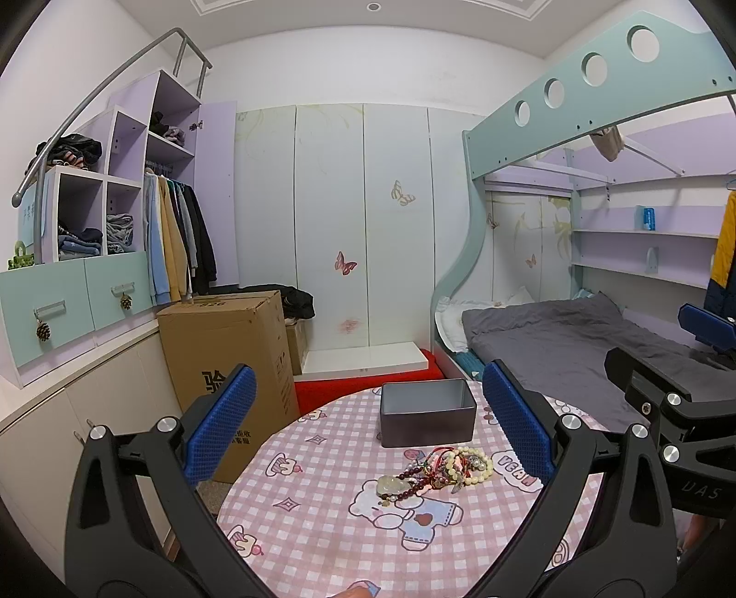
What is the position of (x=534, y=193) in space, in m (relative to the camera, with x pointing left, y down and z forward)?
(-1.091, -0.596, 1.589)

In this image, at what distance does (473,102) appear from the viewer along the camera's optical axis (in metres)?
1.517

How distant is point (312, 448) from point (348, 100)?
1.715 m

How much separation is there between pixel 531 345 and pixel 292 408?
107.1cm

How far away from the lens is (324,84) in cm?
141.3

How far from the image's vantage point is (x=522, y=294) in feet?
5.411

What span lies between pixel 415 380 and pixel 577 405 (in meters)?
0.800

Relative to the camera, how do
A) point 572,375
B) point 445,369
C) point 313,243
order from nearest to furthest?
point 572,375
point 445,369
point 313,243

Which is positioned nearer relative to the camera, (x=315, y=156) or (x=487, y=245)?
(x=315, y=156)

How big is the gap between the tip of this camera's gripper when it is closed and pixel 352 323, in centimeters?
150.8

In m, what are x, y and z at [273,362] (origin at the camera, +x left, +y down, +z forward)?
(0.333, 0.275, 0.924)

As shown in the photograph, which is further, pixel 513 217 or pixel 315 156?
pixel 513 217

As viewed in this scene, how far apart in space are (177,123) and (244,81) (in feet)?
1.619

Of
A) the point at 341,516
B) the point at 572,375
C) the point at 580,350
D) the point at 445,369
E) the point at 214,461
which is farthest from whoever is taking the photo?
the point at 445,369

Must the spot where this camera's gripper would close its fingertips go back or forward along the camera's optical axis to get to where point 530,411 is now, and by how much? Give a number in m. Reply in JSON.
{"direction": "back", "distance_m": 0.062}

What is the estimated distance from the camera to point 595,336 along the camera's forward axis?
40.71 inches

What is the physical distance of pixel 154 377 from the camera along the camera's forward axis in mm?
771

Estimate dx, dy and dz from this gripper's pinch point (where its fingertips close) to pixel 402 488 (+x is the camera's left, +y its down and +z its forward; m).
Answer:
(-0.041, 0.218, 0.153)

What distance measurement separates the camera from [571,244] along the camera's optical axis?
167.6 centimetres

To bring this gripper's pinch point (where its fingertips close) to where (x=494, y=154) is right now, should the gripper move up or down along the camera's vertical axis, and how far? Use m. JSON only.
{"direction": "up", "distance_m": 0.678}

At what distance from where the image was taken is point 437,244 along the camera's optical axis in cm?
160.2

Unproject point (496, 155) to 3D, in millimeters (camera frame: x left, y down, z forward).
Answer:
(-624, -634, 1206)

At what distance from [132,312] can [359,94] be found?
1.633m

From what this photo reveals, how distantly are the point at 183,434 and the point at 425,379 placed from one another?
54.30 inches

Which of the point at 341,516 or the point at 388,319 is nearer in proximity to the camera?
the point at 341,516

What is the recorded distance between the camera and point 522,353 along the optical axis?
1060mm

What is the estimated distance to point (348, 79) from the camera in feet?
4.671
